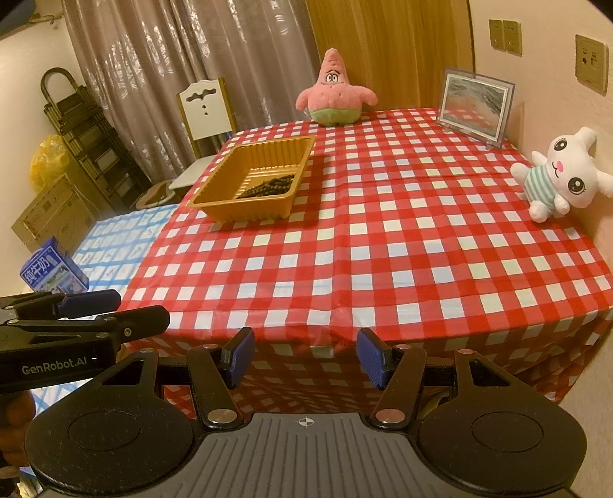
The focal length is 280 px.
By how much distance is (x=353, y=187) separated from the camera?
545 millimetres

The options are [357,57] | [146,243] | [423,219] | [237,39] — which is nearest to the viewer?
[423,219]

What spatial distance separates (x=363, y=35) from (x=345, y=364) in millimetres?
896

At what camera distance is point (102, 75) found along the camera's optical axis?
1.434m

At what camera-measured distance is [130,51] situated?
4.258 ft

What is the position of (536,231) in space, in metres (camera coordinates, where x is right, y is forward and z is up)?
(0.378, 0.358, 0.056)

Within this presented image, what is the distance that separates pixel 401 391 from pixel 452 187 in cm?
51.9

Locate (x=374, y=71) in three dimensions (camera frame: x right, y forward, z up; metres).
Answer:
(0.216, 0.744, 0.616)

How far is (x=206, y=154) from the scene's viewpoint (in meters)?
1.904

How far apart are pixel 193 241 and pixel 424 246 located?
1.373ft

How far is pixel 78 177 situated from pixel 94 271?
1.053 metres

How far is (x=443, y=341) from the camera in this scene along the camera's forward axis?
0.298m

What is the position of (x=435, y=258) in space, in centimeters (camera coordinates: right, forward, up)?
(18.2, 37.7, 1.0)

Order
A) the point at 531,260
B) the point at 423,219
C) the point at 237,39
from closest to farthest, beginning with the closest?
the point at 531,260
the point at 423,219
the point at 237,39

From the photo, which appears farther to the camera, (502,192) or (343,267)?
(502,192)

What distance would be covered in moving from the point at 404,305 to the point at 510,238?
0.219m

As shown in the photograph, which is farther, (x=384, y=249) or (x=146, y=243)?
(x=146, y=243)

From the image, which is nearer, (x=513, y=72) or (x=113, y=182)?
(x=513, y=72)

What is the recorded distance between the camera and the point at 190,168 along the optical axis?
68.89 inches

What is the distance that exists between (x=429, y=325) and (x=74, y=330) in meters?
0.332

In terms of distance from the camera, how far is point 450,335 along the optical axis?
29.3 cm

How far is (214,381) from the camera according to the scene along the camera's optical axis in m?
0.072

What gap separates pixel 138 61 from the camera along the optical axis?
1.365m
